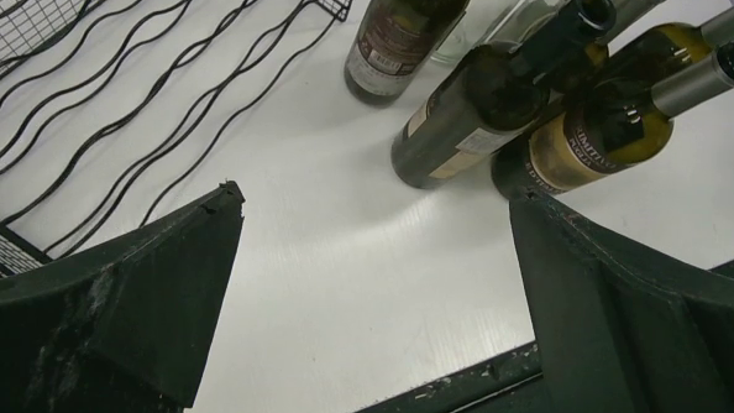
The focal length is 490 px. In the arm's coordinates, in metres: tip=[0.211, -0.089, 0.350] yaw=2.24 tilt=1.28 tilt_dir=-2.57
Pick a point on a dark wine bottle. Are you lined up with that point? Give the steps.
Dark wine bottle: at (669, 48)
Where the gripper would land if lowered vertically: (281, 287)
Gap right in the picture ≈ 0.296 m
Gap up in the picture ≈ 0.186 m
Picture right, in the arm's axes = (cos(yaw), sin(yaw)) = (cos(2.24), sin(2.24)) = (-0.620, 0.784)
Picture up, in the arm's axes = (-sin(yaw), cos(yaw)) = (-0.784, -0.620)
Move = gap right * picture right + gap up * picture up = 0.296 * (-0.620, 0.784) + 0.186 * (-0.784, -0.620) = (-0.329, 0.117) m
New position = tip + move = (0.211, -0.089) + (-0.329, 0.117) = (-0.118, 0.028) m
Distance to move = sqrt((-0.329)^2 + 0.117^2) = 0.349 m
Lined up (within 0.02 m)? 0.349 >= 0.02, so no
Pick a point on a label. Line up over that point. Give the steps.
Label: at (564, 161)
Where the gripper would land if lowered vertically: (281, 287)
Gap right in the picture ≈ 0.228 m
Gap up in the picture ≈ 0.101 m
Picture right, in the arm's axes = (cos(yaw), sin(yaw)) = (cos(2.24), sin(2.24)) = (-0.620, 0.784)
Picture up, in the arm's axes = (-sin(yaw), cos(yaw)) = (-0.784, -0.620)
Move = gap right * picture right + gap up * picture up = 0.228 * (-0.620, 0.784) + 0.101 * (-0.784, -0.620) = (-0.221, 0.116) m
New position = tip + move = (0.211, -0.089) + (-0.221, 0.116) = (-0.010, 0.027) m
Distance to move = sqrt((-0.221)^2 + 0.116^2) = 0.250 m
Lined up to begin with (within 0.02 m)? 0.250 >= 0.02, so no
